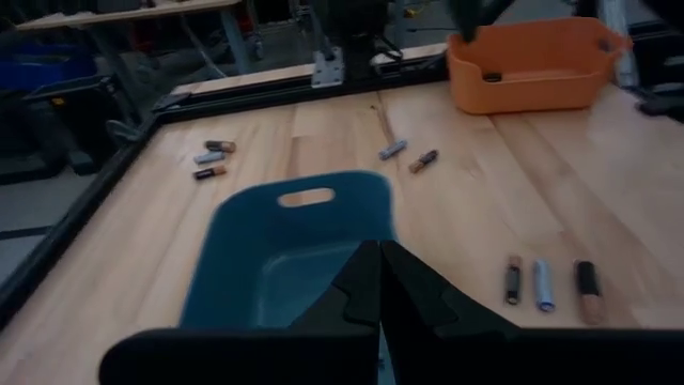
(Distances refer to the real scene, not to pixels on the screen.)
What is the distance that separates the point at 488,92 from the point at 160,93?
3.200 m

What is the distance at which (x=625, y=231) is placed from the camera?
0.979 ft

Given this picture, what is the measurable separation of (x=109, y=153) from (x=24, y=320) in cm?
227.1

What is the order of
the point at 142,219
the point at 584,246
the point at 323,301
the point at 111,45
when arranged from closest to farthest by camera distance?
the point at 323,301 → the point at 584,246 → the point at 142,219 → the point at 111,45

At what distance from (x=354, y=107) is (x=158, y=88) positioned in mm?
3195

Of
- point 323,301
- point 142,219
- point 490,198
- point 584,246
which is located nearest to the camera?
point 323,301

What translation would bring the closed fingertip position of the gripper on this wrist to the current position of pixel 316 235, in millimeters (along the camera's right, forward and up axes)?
(-35, 210, -18)

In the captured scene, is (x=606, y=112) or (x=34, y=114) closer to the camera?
(x=606, y=112)

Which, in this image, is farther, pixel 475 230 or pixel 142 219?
pixel 142 219

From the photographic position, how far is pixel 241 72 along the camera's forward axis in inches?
107.10

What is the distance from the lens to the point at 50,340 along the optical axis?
30.1cm

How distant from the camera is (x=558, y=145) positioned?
1.324 feet

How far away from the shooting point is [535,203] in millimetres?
339

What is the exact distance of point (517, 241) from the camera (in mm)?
309

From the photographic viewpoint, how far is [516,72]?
1.766ft

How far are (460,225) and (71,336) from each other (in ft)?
1.200

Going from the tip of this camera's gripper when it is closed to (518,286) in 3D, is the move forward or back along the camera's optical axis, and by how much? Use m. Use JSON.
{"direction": "forward", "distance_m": 0.157}

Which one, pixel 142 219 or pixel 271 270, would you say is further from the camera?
pixel 142 219

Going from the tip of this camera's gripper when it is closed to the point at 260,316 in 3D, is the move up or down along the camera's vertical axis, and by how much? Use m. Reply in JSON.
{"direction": "down", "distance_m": 0.080}

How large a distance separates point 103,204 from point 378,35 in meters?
0.470

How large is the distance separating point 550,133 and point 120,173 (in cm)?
58.5

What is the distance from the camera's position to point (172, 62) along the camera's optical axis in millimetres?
3436

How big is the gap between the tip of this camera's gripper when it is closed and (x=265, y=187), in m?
0.201

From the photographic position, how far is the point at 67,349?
0.957 feet

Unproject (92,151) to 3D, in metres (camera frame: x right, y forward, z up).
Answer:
(-1.602, 2.178, 0.282)

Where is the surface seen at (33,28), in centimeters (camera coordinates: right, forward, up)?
(-241.4, 266.7, 130.0)

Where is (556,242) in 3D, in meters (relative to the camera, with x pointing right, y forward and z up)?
(0.186, 0.302, -0.041)
